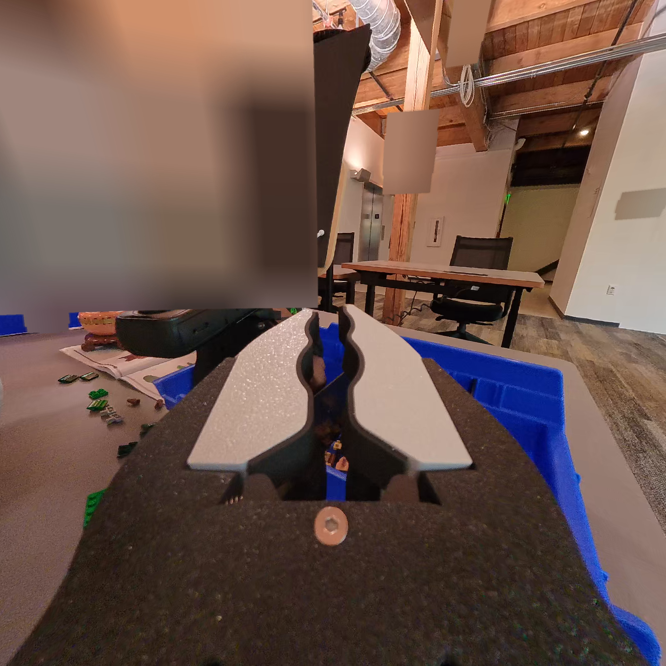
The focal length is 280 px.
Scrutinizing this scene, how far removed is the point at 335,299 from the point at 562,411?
11.462ft

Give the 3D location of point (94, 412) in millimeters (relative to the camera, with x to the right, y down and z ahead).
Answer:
(-296, 98, 347)

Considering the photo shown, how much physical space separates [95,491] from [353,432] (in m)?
0.294

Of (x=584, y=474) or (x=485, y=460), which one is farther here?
(x=584, y=474)

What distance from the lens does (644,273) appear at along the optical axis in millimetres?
3371

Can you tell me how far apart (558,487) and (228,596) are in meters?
0.238

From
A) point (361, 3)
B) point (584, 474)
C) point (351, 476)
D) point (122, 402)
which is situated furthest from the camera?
point (361, 3)

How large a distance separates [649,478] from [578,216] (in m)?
4.572

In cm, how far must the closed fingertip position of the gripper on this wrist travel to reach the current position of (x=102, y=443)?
31.5

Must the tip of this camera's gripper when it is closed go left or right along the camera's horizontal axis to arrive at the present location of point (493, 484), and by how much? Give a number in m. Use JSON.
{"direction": "right", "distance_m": 0.035}

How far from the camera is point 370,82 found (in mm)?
4333

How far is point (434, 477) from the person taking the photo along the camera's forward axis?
61 mm

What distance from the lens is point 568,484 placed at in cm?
18.8

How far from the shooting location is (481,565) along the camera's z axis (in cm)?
4.5

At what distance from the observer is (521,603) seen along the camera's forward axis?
0.041 meters

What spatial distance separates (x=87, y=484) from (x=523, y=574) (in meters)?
0.335

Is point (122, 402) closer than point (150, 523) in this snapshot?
No

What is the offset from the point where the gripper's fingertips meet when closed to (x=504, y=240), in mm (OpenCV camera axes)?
(1457, -775, 2223)

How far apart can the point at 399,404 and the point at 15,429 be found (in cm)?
44.6

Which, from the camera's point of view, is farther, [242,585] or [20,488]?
[20,488]

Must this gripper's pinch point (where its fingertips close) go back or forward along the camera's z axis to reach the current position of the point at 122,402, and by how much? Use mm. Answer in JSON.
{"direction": "forward", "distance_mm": 226}

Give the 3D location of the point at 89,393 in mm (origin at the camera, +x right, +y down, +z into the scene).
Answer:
(-331, 82, 380)

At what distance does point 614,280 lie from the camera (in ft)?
11.602

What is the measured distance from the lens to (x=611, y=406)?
5.846ft

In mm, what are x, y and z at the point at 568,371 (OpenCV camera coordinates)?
(449, 73, 534)

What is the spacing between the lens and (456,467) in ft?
0.206

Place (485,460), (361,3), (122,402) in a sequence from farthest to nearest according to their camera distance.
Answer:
(361,3) → (122,402) → (485,460)
